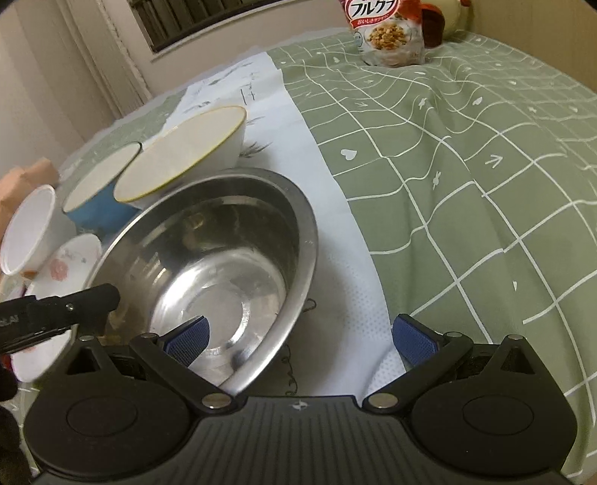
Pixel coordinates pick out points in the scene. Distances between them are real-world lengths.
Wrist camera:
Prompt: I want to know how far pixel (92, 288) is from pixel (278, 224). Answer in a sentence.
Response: The distance separating pixel (92, 288) and pixel (278, 224) is roughly 13.1 centimeters.

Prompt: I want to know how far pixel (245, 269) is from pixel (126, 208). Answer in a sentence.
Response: The distance separating pixel (245, 269) and pixel (126, 208) is roughly 21.4 centimeters.

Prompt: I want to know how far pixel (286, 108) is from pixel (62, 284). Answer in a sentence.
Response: The distance separating pixel (286, 108) and pixel (62, 284) is roughly 39.4 centimeters.

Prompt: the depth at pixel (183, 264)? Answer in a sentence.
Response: Pixel (183, 264) is at a depth of 20.1 centimeters.

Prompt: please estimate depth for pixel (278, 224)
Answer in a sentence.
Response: From where the picture was taken, pixel (278, 224) is about 16.5 centimeters away.

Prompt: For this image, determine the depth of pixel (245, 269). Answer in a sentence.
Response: The camera is separated from pixel (245, 269) by 18.6 centimeters.

